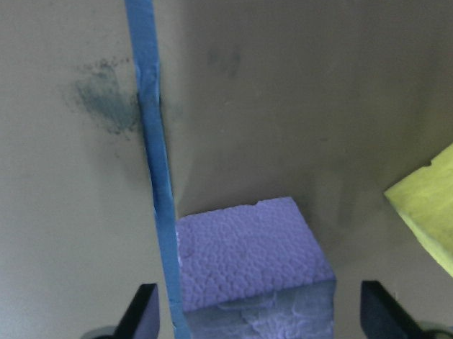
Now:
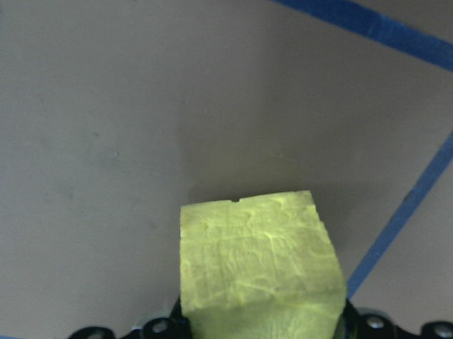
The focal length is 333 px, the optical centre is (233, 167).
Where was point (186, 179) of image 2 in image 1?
[408, 153]
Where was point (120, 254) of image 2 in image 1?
[351, 245]
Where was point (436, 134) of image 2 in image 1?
out of view
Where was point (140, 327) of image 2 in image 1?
on the gripper
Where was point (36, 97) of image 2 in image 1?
[274, 124]
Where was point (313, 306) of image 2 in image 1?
moved
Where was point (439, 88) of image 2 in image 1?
out of view
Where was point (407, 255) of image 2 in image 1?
out of view
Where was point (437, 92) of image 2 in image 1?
out of view
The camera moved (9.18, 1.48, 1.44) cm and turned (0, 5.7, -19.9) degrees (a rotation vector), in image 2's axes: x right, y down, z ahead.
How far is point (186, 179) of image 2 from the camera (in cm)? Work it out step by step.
In image 1: (408, 153)
Lens distortion: small
Corrected for the turn = (408, 153) rotated by (0, -5.7, 19.9) degrees = (363, 206)
Disparity in x = 363 − 186 = 177 px
Pixels from centre = 363 − 233 = 130 px
Depth = (focal length × move right − pixels from centre × move ahead) / disparity = (333 × 9.18 − 130 × 1.44) / 177 = (3056.94 − 187.2) / 177 = 2869.74 / 177 = 16.2 cm
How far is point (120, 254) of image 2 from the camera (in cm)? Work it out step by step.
In image 1: (351, 245)
Lens distortion: small
Corrected for the turn = (351, 245) rotated by (0, -5.7, 19.9) degrees = (283, 272)
Disparity in x = 283 − 120 = 163 px
Pixels from centre = 283 − 233 = 50 px
Depth = (focal length × move right − pixels from centre × move ahead) / disparity = (333 × 9.18 − 50 × 1.44) / 163 = (3056.94 − 72) / 163 = 2984.94 / 163 = 18.3 cm
